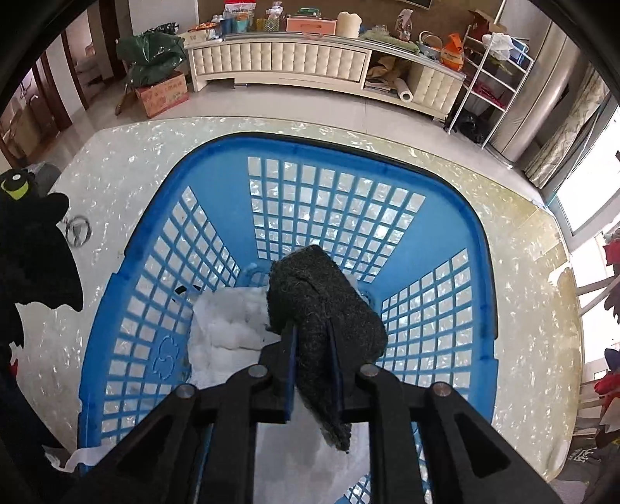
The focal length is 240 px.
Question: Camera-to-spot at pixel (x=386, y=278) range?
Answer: 18.6 centimetres

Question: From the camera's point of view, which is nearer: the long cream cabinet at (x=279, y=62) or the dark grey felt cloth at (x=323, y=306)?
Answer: the dark grey felt cloth

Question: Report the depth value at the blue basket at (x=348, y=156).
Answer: 11.9 centimetres

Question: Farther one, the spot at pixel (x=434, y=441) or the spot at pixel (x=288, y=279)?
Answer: the spot at pixel (x=288, y=279)

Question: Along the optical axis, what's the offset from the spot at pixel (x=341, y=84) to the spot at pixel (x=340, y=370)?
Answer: -101.8 centimetres

